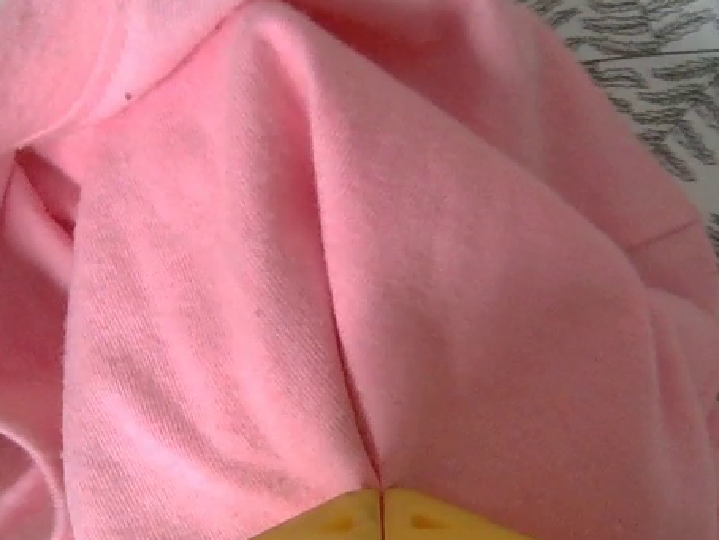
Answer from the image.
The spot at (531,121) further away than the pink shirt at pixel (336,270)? Yes
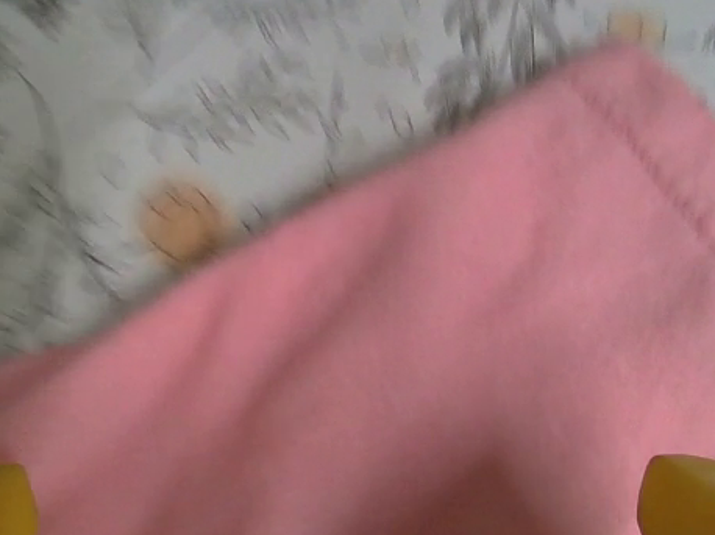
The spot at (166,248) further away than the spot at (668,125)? No
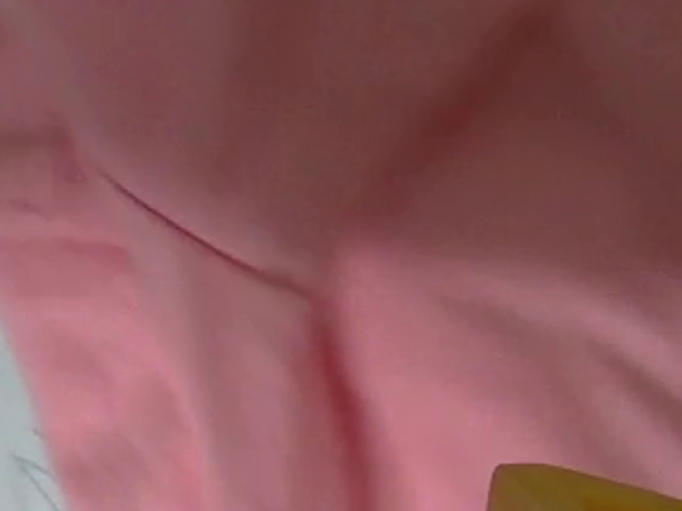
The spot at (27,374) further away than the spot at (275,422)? Yes
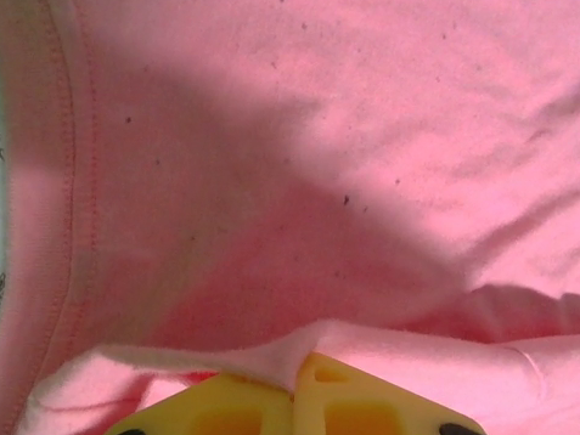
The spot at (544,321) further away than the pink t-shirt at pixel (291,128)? Yes
